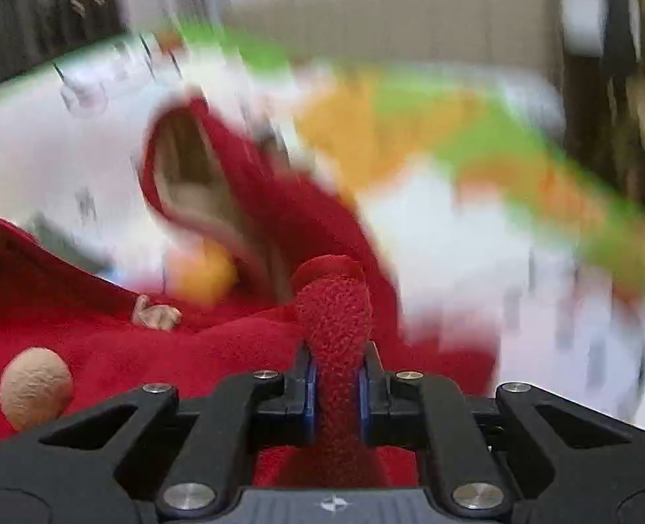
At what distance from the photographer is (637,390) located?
25.8 centimetres

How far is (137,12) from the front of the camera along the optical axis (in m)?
2.438

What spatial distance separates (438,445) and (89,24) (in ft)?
9.769

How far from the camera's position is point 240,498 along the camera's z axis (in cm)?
5.8

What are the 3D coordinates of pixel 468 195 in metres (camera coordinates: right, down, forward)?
(0.183, -0.082, 0.594)

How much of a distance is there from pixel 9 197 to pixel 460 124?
28.12 inches

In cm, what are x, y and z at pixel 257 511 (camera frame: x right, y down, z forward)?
(-0.8, 3.1, 5.5)

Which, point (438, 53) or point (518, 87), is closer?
point (518, 87)

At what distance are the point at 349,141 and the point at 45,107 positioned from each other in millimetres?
505

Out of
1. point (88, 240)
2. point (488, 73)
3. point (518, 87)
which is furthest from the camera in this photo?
point (488, 73)

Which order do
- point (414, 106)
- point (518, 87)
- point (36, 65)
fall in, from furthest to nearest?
point (36, 65)
point (518, 87)
point (414, 106)

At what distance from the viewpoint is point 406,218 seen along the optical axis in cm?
55.8

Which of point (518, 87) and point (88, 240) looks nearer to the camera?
point (88, 240)

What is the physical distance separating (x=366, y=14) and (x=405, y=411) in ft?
5.120

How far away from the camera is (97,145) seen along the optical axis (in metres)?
0.692

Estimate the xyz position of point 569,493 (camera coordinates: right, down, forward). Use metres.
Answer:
(0.032, 0.031, 0.054)

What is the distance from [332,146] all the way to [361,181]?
0.096 m

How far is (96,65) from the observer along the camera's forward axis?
760mm

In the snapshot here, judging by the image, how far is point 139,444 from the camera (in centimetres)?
7.0

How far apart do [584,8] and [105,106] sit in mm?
1193

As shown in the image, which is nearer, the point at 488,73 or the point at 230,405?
the point at 230,405

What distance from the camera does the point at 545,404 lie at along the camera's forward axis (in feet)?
0.268

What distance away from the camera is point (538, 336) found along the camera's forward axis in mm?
329
